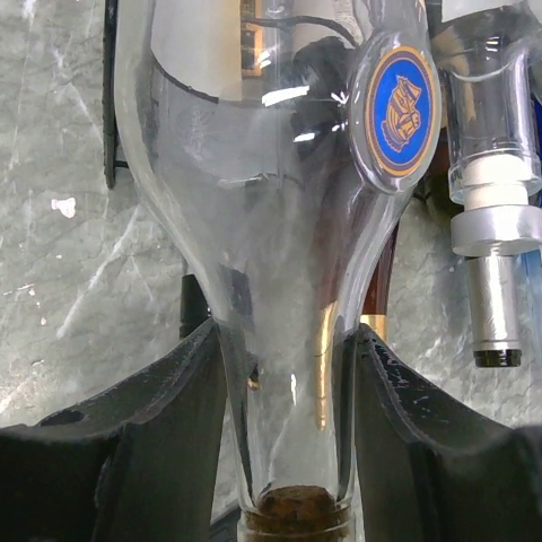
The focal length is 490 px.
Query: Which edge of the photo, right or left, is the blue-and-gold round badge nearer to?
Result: Right.
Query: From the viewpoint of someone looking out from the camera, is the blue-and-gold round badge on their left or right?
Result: Right.
